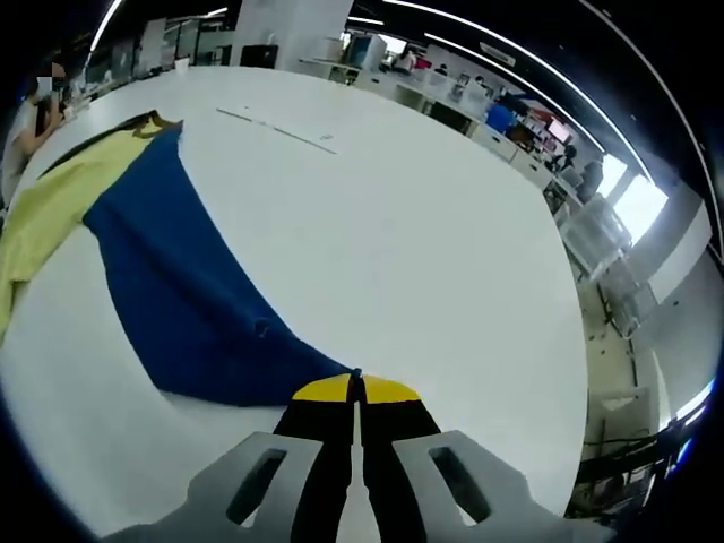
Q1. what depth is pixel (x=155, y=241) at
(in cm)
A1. Approximately 13.1 centimetres.

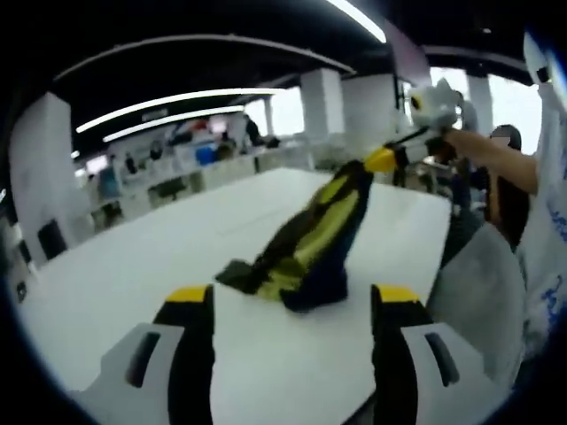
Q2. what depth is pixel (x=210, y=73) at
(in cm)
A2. Approximately 339.7 centimetres.

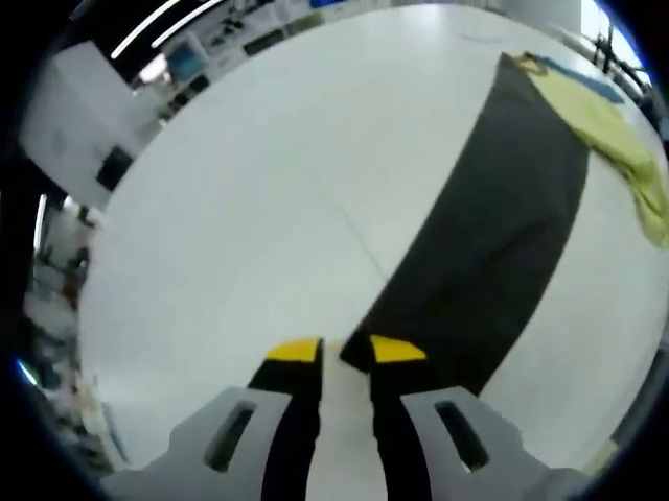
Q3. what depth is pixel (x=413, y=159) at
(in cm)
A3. Approximately 16.3 centimetres.

